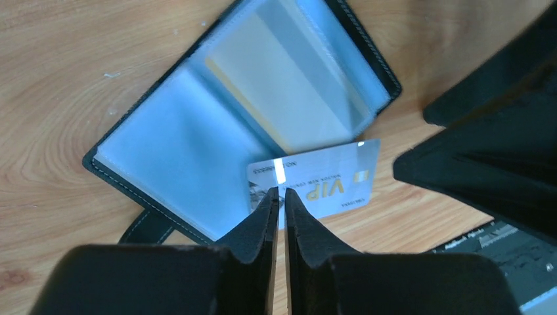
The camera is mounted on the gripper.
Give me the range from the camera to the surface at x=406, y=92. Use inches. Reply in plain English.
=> The surface at x=406, y=92 is at a depth of 7.3 inches.
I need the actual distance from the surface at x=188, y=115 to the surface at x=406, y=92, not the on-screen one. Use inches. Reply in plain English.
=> Straight-line distance, the surface at x=188, y=115 to the surface at x=406, y=92: 5.4 inches.
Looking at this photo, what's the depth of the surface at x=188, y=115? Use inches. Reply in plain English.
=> The range from the camera to the surface at x=188, y=115 is 5.7 inches.
